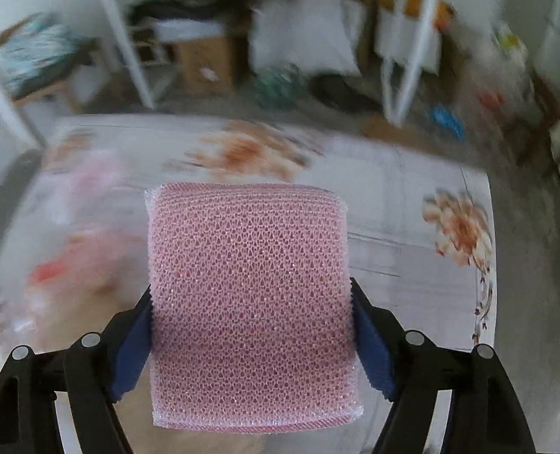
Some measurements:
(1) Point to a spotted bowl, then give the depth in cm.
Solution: I can't see the spotted bowl here.
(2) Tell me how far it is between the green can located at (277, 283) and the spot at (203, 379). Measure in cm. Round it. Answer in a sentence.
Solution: I don't see any green can in this image.
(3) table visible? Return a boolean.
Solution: True
